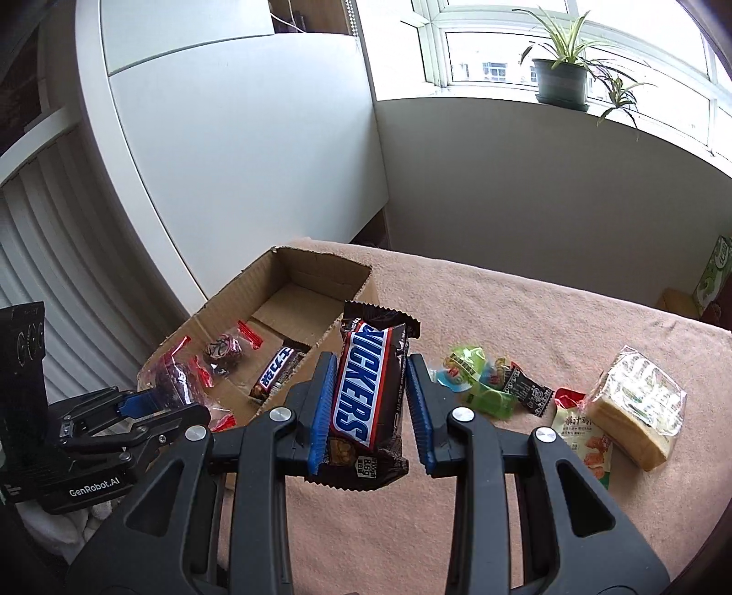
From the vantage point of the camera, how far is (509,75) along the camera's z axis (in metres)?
0.918

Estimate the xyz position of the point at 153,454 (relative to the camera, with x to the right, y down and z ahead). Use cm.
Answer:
(-11.1, 8.6, 9.5)

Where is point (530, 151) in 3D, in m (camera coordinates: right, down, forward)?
(0.395, -0.333, 0.539)

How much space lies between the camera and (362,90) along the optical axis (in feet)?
1.940

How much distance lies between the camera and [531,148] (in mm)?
534

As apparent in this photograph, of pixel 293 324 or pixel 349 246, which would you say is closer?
pixel 293 324

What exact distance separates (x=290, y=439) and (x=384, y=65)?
890 millimetres

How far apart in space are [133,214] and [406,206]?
72.4 centimetres

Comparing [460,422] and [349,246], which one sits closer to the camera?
[460,422]

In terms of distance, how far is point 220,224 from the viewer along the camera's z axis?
0.373 m

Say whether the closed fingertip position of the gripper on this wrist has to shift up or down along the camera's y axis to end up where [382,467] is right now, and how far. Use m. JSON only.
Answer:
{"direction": "down", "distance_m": 0.028}

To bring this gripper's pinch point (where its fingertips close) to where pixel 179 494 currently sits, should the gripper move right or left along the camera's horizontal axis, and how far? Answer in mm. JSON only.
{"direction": "left", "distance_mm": 46}

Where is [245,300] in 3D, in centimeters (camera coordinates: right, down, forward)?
(-15.8, 1.5, 34.2)

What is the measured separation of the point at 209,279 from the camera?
0.375 meters

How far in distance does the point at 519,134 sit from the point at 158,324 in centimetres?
87.0

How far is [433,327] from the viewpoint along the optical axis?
0.973 feet

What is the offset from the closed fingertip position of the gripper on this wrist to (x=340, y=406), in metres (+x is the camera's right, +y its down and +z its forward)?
(-0.011, 0.007, -0.032)

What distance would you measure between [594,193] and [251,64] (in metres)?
0.788

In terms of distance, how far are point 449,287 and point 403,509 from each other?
25.2 cm

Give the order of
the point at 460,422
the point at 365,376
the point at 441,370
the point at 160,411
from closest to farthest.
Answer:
the point at 460,422 < the point at 365,376 < the point at 160,411 < the point at 441,370

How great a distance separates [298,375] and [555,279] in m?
0.802

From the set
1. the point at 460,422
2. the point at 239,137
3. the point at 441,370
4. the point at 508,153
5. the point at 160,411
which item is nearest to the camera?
the point at 460,422

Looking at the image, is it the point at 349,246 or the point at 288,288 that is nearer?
the point at 288,288

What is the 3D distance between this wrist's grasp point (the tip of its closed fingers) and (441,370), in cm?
13.5

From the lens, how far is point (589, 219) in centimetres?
55.2

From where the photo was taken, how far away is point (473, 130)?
581mm

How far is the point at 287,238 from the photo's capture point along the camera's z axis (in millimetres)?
510
